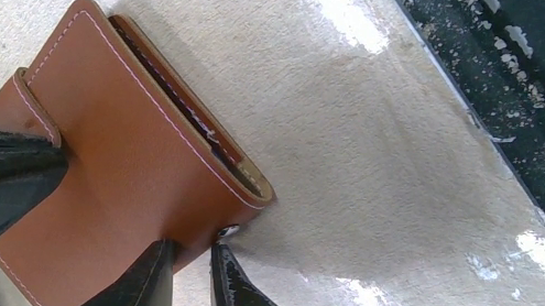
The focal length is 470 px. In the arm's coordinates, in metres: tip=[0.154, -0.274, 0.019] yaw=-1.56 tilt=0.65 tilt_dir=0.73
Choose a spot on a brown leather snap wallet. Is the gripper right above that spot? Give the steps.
Brown leather snap wallet: pixel (164, 181)
Going straight down, the gripper lands at: (191, 250)
Offset right in the image ≈ -0.007 m
Offset up in the image ≈ 0.023 m
Image right, in the arm's axes = (cos(yaw), sin(yaw)) = (cos(-1.56), sin(-1.56)) = (0.011, -1.000)
Image up, in the arm's axes = (-sin(yaw), cos(yaw)) = (1.000, 0.011)
Move = offset right × image right + offset up × image up = -0.007 × (0.011, -1.000) + 0.023 × (1.000, 0.011) = (0.023, 0.007) m
Goal = tip + move = (0.154, -0.274) + (0.023, 0.007) = (0.177, -0.267) m
Distance to move = √(0.023² + 0.007²) = 0.024 m
Lined up (within 0.02 m)? 0.024 ≥ 0.02, so no
